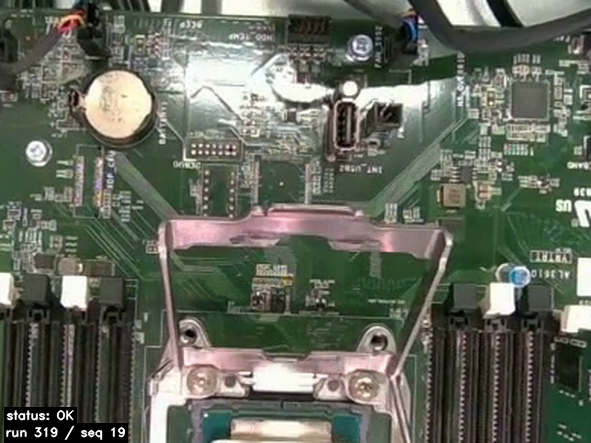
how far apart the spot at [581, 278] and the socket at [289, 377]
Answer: They're about 9.4 centimetres apart.
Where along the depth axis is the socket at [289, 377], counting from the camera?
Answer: Roughly 17.1 centimetres.
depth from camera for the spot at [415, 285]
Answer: Depth: 18.3 centimetres.
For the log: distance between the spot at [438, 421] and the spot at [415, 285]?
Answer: I get 4.0 centimetres.
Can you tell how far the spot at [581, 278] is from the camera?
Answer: The spot at [581, 278] sits about 18.8 centimetres away.
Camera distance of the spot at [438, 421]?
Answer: Maybe 17.8 centimetres.
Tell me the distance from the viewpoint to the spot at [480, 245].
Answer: About 18.6 centimetres.
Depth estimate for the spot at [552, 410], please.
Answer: 17.3 centimetres.
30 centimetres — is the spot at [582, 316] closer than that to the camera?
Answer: Yes
